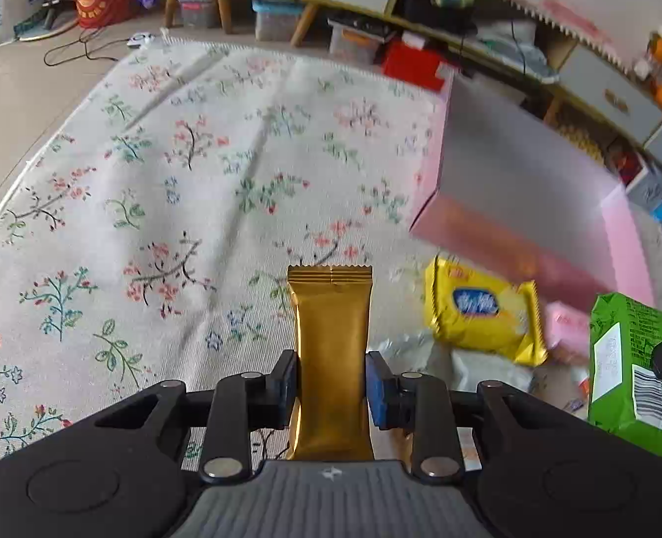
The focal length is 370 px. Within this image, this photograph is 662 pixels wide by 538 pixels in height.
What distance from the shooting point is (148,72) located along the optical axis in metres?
0.288

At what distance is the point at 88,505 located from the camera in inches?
1.60

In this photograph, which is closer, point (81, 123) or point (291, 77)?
point (81, 123)

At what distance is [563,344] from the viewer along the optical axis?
213 millimetres

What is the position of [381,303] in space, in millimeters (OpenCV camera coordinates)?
(31, 21, 222)

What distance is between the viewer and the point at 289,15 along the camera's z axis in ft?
2.953

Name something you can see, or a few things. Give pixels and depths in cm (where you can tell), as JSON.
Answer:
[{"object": "floral tablecloth", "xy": [136, 185], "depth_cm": 22.3}, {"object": "gold snack bar", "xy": [331, 333], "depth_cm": 12.9}, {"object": "yellow packet", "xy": [481, 314], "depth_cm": 21.6}, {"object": "green packet", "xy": [629, 348]}]

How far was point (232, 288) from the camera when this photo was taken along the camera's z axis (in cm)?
20.5

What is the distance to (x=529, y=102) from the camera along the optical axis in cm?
108.0

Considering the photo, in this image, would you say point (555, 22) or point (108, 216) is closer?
point (108, 216)

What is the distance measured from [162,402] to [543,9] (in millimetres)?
1157

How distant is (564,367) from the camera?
232 mm

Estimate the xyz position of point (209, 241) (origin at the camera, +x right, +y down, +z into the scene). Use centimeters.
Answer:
(-7.4, -1.7, 21.7)

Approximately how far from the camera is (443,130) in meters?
0.252

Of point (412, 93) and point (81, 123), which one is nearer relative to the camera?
point (81, 123)

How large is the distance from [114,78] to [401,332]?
34.4 cm

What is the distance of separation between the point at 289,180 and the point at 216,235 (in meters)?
0.068

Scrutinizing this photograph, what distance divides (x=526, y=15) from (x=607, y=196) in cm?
80.9
